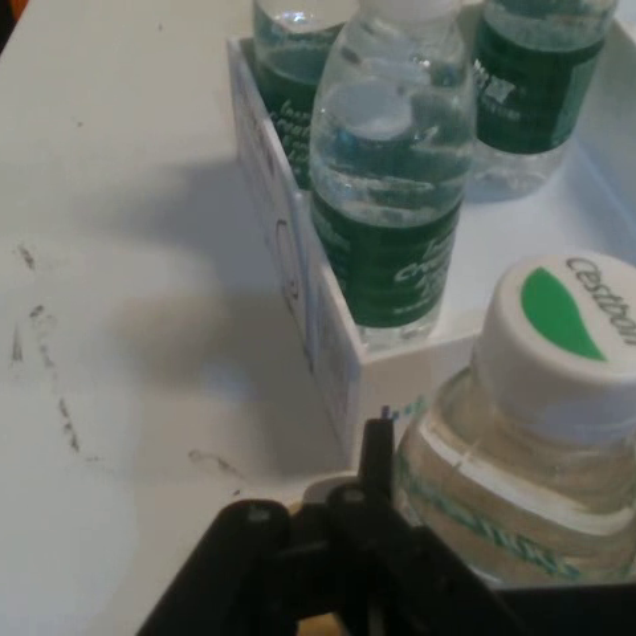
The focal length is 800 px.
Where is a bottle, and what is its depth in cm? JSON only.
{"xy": [394, 111], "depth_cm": 25.8}
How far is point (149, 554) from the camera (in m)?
0.311
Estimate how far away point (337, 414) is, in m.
0.334
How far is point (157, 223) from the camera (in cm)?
41.7
